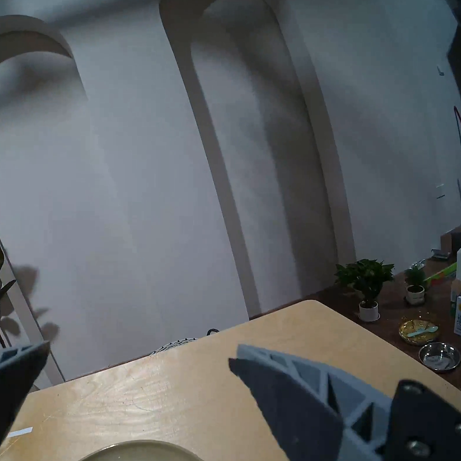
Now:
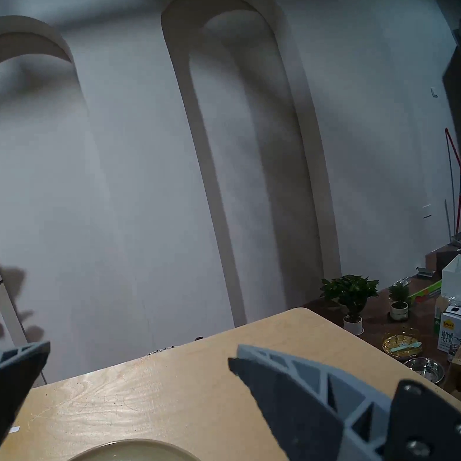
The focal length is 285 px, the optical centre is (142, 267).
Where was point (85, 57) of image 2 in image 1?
[85, 52]
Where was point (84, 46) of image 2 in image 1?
[83, 40]
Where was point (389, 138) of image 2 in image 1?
[399, 118]
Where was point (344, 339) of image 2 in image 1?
[354, 332]
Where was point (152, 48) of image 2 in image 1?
[151, 39]
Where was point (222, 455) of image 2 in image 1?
[228, 455]
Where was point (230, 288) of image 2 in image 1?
[243, 277]
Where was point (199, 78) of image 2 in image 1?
[202, 66]
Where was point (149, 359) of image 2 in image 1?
[158, 357]
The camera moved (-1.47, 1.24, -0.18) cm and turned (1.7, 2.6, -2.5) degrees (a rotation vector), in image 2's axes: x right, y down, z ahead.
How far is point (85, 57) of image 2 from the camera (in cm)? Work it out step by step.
In image 1: (85, 52)
Lens distortion: too large to triangulate
Depth ≈ 135.7 cm
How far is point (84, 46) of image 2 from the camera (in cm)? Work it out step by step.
In image 1: (83, 40)
Lens distortion: too large to triangulate
Depth ≈ 134.4 cm
